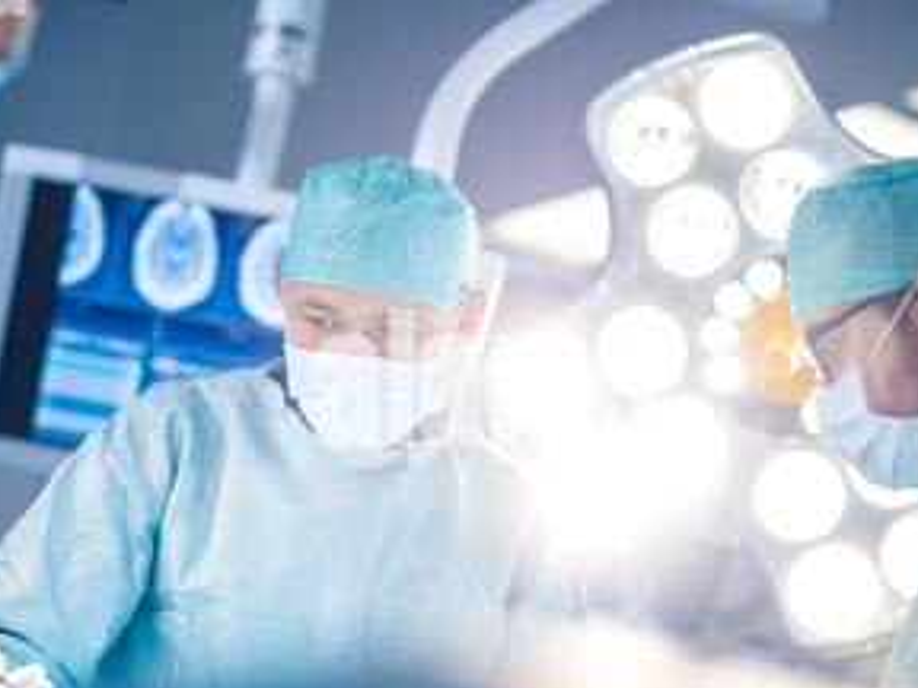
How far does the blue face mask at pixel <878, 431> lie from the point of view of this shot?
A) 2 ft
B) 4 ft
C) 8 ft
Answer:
C
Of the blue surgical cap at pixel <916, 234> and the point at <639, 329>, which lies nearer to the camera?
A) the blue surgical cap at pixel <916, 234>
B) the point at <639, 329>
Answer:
A
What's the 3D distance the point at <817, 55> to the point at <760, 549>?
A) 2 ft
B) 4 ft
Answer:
A
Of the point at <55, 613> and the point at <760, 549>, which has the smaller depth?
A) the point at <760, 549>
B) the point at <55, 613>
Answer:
B
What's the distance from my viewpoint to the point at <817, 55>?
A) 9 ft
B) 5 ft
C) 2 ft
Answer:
A
